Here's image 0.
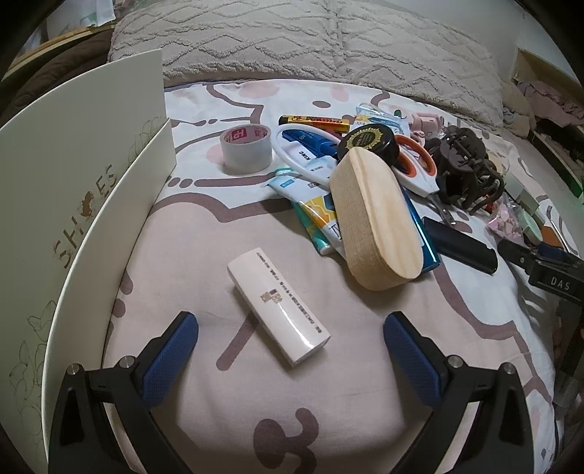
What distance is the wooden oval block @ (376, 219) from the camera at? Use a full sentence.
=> The wooden oval block @ (376, 219) is at a depth of 0.101 m.
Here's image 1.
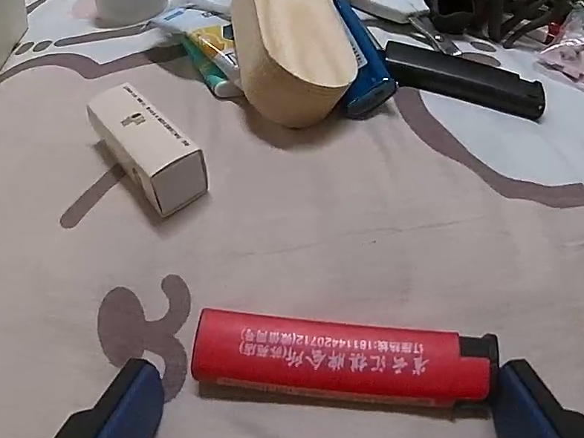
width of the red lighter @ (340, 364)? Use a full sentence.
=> The width of the red lighter @ (340, 364) is 0.019 m.
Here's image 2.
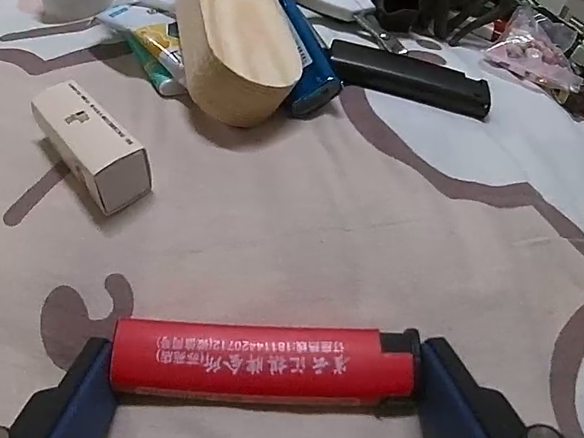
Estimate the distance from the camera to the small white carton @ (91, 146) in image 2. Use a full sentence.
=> The distance between the lens and the small white carton @ (91, 146) in image 2 is 0.132 m.
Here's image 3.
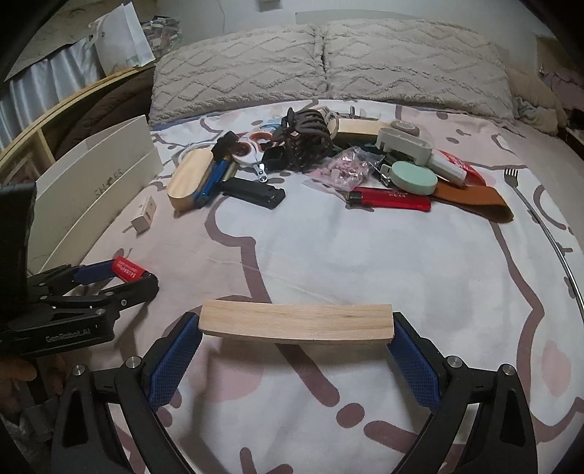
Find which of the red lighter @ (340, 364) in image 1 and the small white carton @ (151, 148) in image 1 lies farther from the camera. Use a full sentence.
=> Comparing how far the red lighter @ (340, 364) in image 1 and the small white carton @ (151, 148) in image 1 are from the camera, the farther is the small white carton.
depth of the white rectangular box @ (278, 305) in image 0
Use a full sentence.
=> Seen from the camera, the white rectangular box @ (278, 305) in image 0 lies at a depth of 0.090 m.
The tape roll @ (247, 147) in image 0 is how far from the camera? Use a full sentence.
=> The distance from the camera to the tape roll @ (247, 147) in image 0 is 0.157 m.
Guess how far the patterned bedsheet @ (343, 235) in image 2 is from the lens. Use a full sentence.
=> The scene depth at the patterned bedsheet @ (343, 235) in image 2 is 0.139 m.
